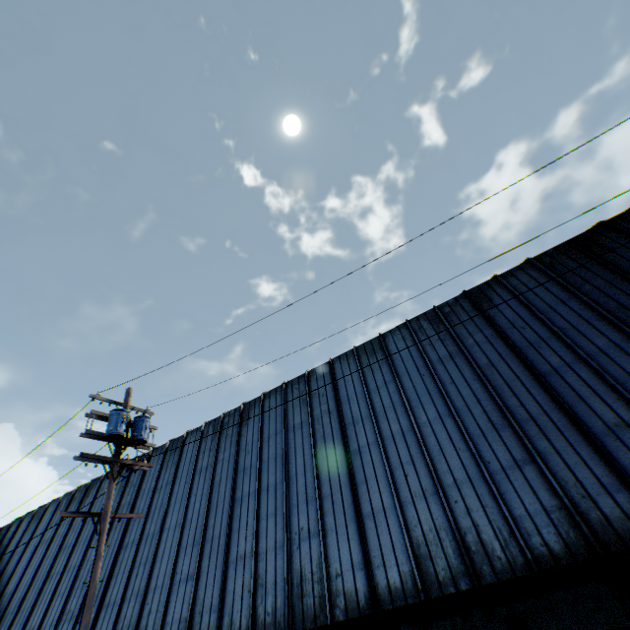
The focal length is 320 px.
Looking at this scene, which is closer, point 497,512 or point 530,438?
point 497,512

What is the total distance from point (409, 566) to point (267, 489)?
6.33 meters

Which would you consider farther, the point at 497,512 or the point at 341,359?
the point at 341,359

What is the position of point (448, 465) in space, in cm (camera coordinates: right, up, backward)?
(428, -482, -1011)

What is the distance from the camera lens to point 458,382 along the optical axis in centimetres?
1174

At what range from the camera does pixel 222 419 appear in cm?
1788

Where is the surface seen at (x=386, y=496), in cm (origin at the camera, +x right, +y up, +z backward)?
(238, -606, -1051)

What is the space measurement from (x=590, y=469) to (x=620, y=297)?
602 cm

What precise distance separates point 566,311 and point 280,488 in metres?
12.8

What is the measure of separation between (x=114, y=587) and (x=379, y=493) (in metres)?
13.3

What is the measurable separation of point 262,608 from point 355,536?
3902 mm

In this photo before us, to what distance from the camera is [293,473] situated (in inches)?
513

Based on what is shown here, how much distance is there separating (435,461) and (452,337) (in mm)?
5104

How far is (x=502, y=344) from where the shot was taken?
11789 millimetres

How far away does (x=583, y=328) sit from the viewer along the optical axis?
1060 centimetres

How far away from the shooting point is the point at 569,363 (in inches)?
399

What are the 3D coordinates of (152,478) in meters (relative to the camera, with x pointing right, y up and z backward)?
(-9.24, -9.29, -17.86)

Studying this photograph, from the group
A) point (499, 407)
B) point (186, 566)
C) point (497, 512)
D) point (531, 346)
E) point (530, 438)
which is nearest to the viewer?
point (497, 512)

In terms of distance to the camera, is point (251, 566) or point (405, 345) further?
point (405, 345)

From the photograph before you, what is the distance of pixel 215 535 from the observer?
1313 cm

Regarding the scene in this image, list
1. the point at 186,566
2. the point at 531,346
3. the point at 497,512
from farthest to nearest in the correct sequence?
the point at 186,566, the point at 531,346, the point at 497,512

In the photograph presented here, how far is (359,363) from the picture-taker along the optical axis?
1502cm

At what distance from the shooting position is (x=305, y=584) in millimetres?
10102
